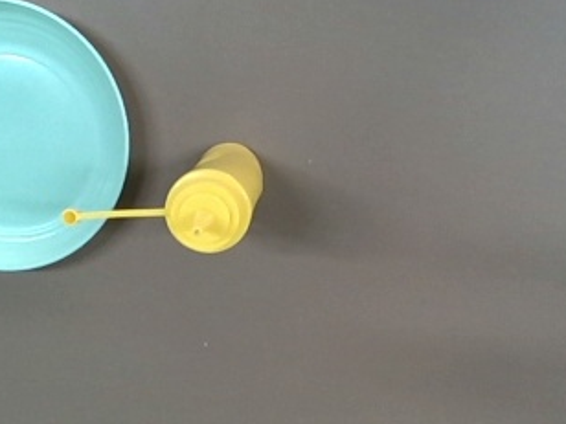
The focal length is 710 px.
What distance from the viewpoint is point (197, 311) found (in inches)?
21.64

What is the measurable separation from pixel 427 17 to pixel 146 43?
0.200 meters

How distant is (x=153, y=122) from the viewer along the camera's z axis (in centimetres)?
52.2

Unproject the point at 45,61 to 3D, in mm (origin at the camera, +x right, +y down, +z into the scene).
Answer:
(-173, -109, 509)

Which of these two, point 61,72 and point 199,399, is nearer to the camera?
point 61,72

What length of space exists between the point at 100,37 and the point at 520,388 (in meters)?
0.412

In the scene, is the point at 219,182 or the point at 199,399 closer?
the point at 219,182

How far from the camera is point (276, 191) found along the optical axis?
0.528m

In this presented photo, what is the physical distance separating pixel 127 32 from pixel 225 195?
0.638ft

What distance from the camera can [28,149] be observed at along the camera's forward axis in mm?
526

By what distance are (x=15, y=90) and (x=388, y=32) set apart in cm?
27.4

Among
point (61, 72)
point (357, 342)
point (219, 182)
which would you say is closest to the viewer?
point (219, 182)

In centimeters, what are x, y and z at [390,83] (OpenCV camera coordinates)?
(7.5, -9.1, 51.0)

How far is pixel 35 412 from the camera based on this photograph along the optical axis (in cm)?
57.2

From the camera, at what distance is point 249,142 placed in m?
0.522

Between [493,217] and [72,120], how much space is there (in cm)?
31.6

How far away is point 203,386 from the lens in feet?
1.845

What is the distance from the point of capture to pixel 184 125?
1.712 ft

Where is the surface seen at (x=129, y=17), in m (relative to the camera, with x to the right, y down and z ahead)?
(-0.111, -0.140, 0.509)

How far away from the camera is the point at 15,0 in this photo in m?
0.483

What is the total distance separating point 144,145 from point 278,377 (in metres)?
0.207

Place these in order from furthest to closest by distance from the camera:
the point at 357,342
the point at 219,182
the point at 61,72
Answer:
the point at 357,342
the point at 61,72
the point at 219,182

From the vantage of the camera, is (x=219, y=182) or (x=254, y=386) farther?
(x=254, y=386)
